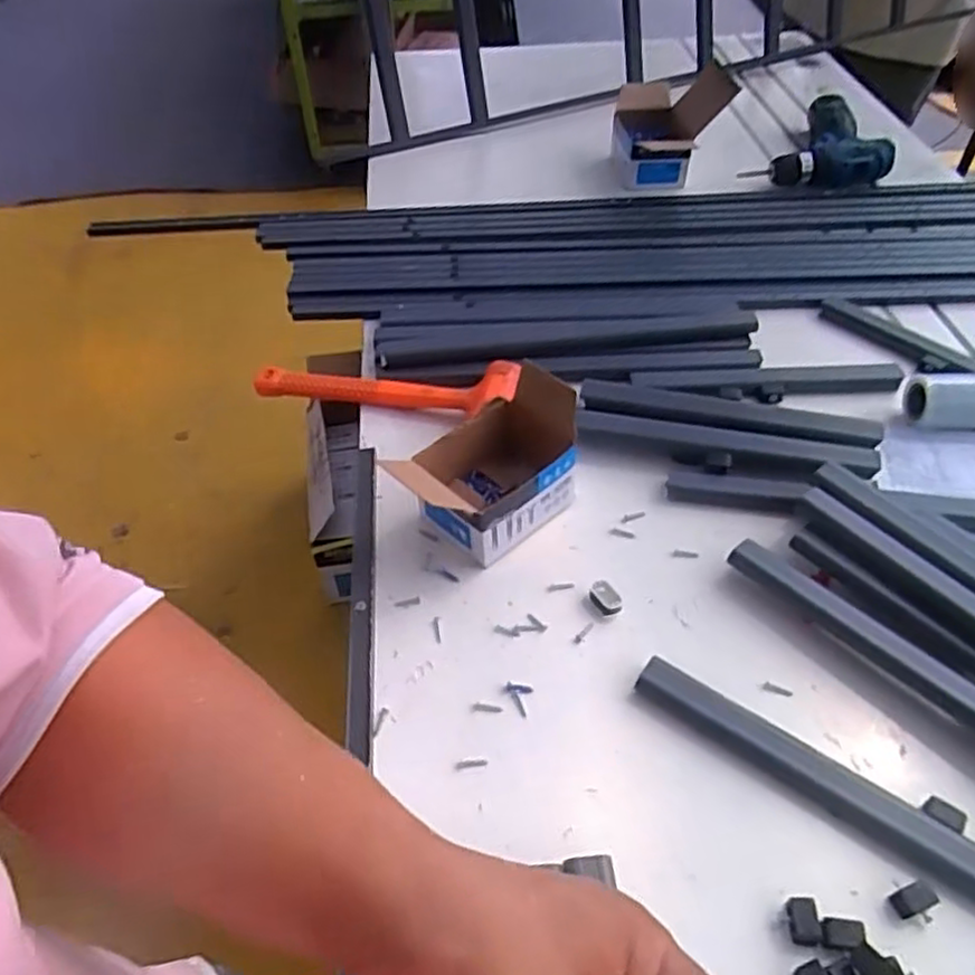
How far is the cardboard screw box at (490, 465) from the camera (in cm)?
63.1
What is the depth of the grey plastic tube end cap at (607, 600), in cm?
58.4
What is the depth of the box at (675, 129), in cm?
104.9
